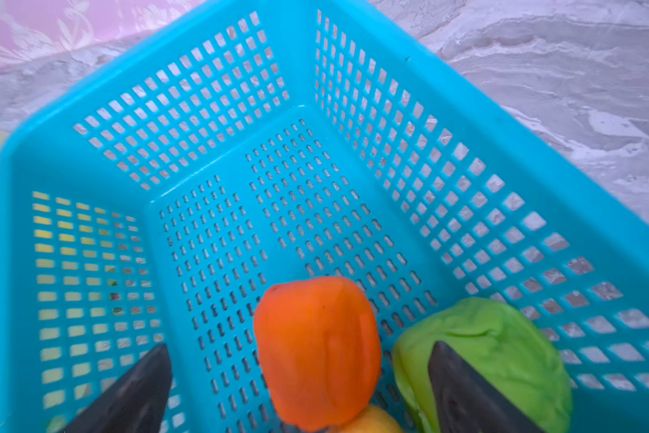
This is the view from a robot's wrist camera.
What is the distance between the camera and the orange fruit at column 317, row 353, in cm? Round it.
The depth is 12 cm.

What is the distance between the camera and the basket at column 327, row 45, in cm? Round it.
The depth is 21 cm.

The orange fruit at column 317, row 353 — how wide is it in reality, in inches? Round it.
2 in or so.

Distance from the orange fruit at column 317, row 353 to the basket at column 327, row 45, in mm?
Estimated: 194 mm.

